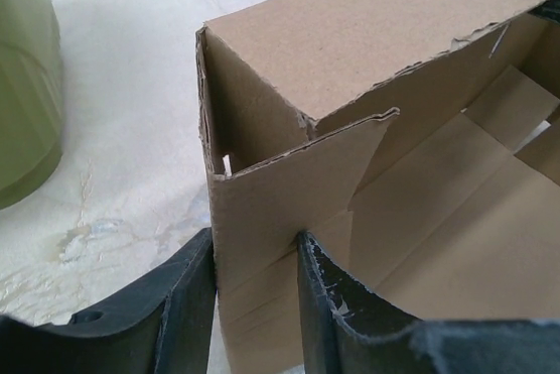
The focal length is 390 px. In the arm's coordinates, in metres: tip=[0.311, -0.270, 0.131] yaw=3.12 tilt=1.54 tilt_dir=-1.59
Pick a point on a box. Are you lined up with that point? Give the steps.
Box: pixel (411, 147)
Where the gripper would land, going straight down: (259, 340)
Gap right in the picture ≈ 0.126 m
Gap up in the picture ≈ 0.161 m
Picture right, in the arm's axes = (cos(yaw), sin(yaw)) = (cos(3.12), sin(3.12)) = (-1.000, 0.022)
Picture up, in the arm's axes = (-sin(yaw), cos(yaw)) = (-0.022, -1.000)
Move = gap right × picture right + gap up × picture up = 0.126 × (-1.000, 0.022) + 0.161 × (-0.022, -1.000) = (-0.130, -0.158) m
Target = tip + move = (0.311, -0.270) + (-0.130, -0.158) = (0.181, -0.428) m
Distance to move = √((-0.130)² + (-0.158)²) = 0.205 m
Lined up (within 0.02 m)? 0.205 ≥ 0.02, so no
